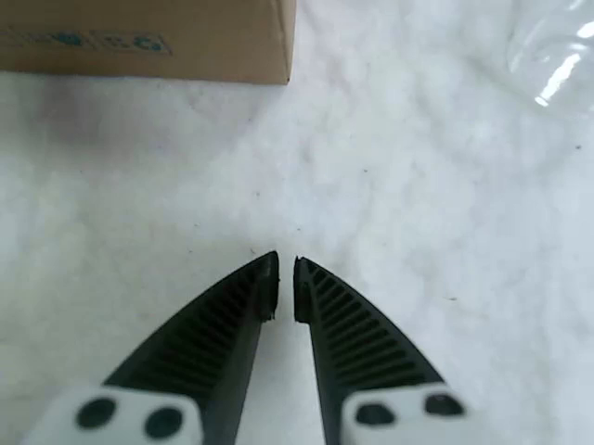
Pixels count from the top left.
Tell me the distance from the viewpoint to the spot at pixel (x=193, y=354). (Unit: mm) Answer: 91 mm.
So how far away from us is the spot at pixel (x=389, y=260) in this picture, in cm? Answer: 15.1 cm.
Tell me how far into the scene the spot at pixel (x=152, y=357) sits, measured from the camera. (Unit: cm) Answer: 8.9 cm.
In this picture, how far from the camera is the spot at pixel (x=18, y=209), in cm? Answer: 16.2 cm.
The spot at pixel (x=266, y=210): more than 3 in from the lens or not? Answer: Yes.
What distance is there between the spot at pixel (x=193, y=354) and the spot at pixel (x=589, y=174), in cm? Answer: 14.7 cm.
